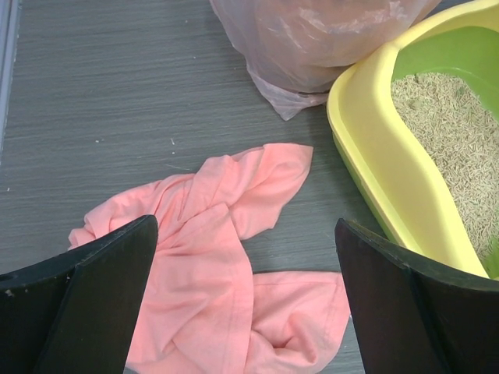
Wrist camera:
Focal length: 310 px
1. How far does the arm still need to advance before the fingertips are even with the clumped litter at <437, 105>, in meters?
0.29
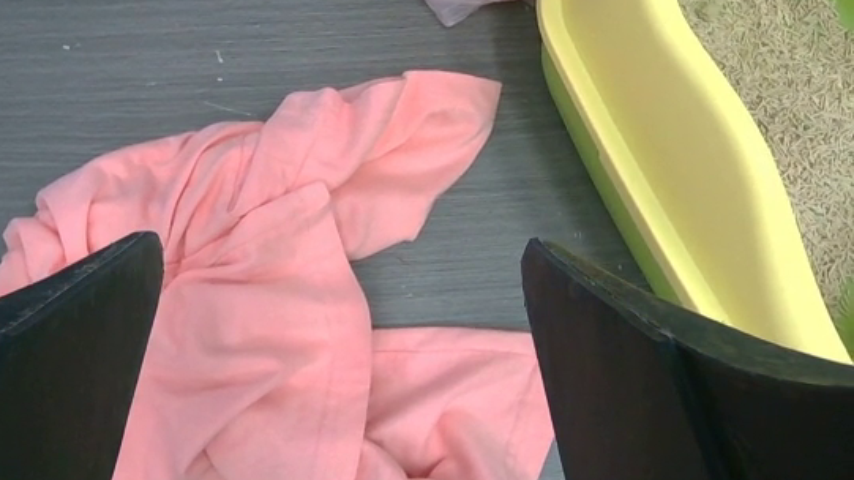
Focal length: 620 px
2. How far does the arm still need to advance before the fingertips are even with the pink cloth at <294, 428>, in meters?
0.03
